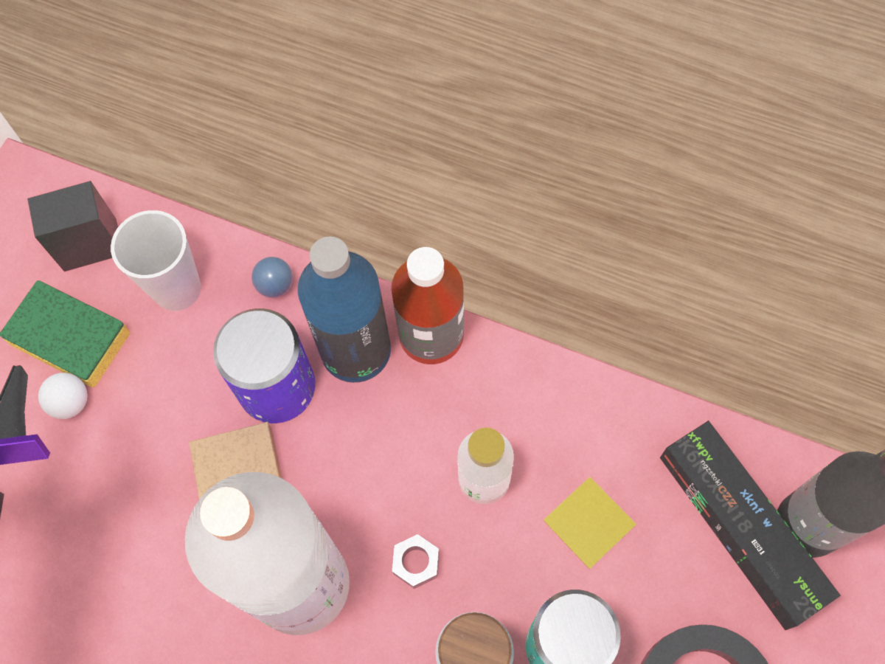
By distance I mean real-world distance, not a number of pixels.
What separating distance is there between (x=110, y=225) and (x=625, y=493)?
1.817 ft

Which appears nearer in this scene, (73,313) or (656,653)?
(656,653)

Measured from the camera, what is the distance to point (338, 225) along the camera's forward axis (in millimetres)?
2008

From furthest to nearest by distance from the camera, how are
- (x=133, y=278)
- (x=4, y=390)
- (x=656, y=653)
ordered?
(x=133, y=278) > (x=656, y=653) > (x=4, y=390)

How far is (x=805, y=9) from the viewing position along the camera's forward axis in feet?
7.10

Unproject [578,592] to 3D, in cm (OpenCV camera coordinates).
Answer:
(10.4, 19.9, 81.0)

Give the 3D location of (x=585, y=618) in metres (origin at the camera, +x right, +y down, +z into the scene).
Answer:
(0.109, 0.217, 0.801)

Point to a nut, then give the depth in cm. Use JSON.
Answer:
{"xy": [405, 549], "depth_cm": 92.4}

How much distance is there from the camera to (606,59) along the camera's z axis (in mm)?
2131

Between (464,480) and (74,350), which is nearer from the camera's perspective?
(464,480)

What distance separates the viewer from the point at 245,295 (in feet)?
3.40

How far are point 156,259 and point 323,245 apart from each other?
0.27 m

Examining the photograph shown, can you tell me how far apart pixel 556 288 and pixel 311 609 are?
1210mm

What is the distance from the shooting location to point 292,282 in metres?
1.04

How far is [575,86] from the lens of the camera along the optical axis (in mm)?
2109

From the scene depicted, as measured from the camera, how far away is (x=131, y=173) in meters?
2.06

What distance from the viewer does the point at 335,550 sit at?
0.85 meters

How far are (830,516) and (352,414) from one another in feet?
1.40

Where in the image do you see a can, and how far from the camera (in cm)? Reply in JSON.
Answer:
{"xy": [265, 365], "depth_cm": 89.4}
